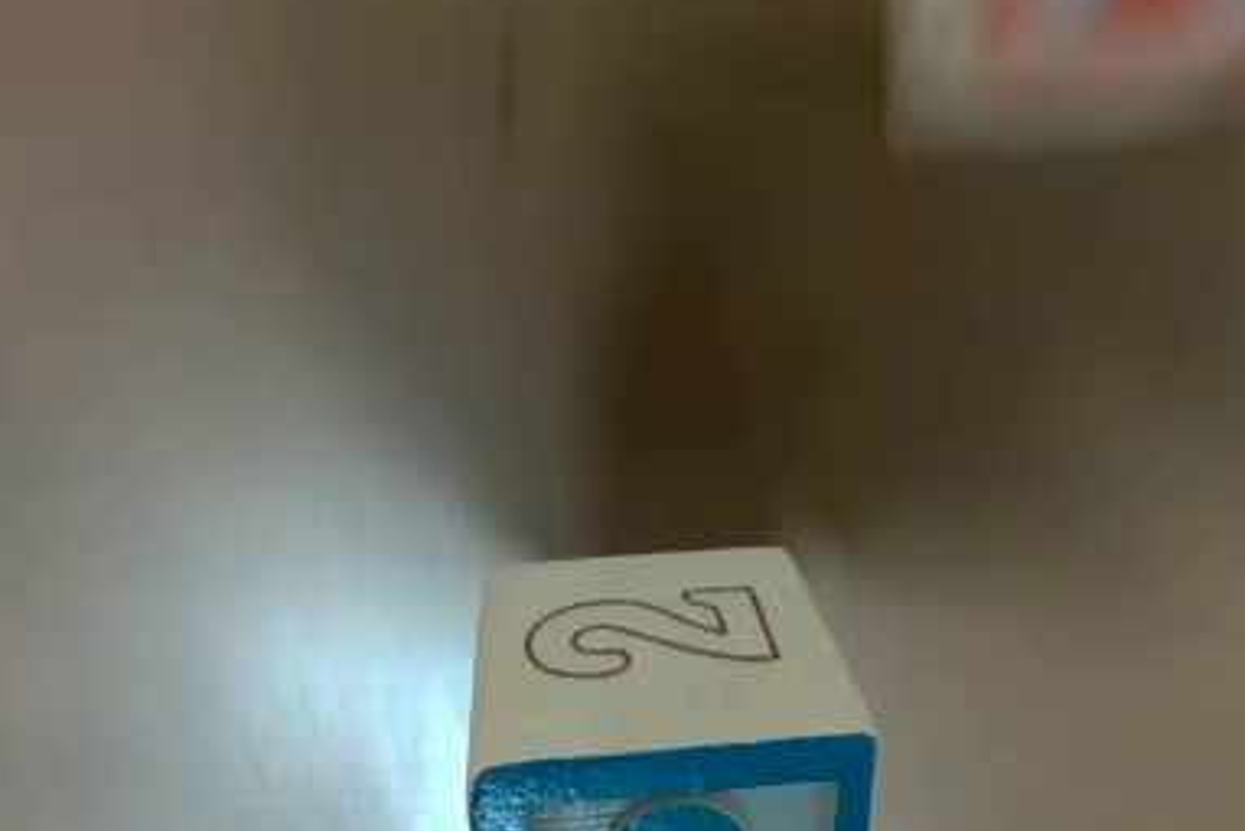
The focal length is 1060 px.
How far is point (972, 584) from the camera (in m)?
0.132
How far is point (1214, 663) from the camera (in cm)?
13.5
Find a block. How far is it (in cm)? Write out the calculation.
Location: (669, 718)
Edge pixels: (470, 808), (873, 775)
Apparent span = sqrt((873 - 470)^2 + (808 - 775)^2) = 404 px
True span: about 2.9 cm
Depth = focal length * true span / apparent span = 1060 * 2.9 / 404 = 7.6 cm
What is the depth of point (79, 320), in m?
0.122
